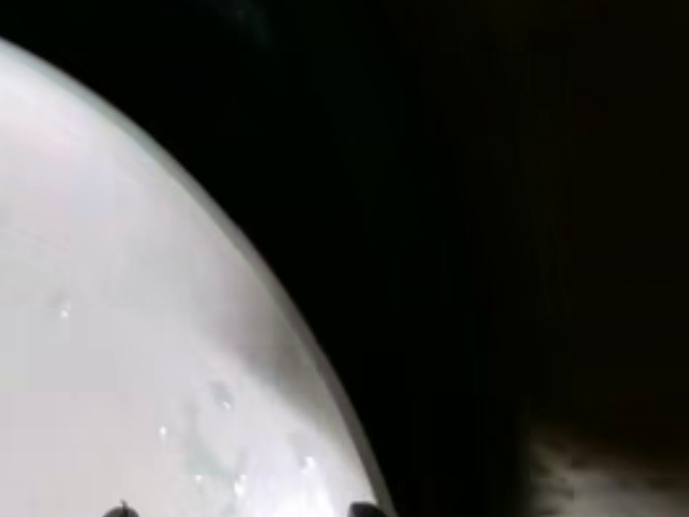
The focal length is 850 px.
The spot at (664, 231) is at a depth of 10.6 centimetres.
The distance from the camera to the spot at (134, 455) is 12.7 centimetres.
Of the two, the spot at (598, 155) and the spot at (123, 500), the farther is the spot at (123, 500).
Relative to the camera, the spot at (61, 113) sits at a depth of 12.2 centimetres.
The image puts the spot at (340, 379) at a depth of 11.8 centimetres.
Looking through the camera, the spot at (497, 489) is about 11.4 centimetres away.
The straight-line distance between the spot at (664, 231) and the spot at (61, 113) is 8.3 centimetres.
